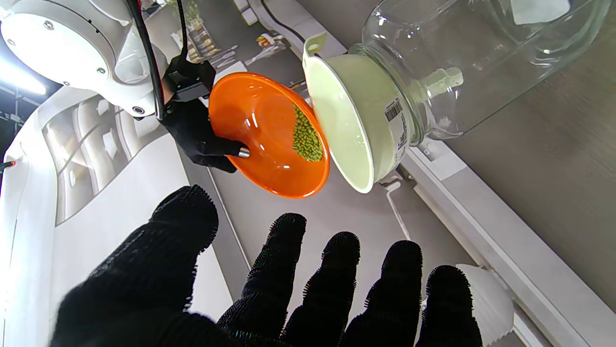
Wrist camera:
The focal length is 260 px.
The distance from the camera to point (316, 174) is 33 cm.
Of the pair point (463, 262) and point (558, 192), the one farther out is point (463, 262).
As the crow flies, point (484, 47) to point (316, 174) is 20 cm.
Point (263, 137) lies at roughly 36 cm from the camera.
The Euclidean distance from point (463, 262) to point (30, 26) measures 57 cm.
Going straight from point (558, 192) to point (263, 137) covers 37 cm.
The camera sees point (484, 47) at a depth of 16 cm.
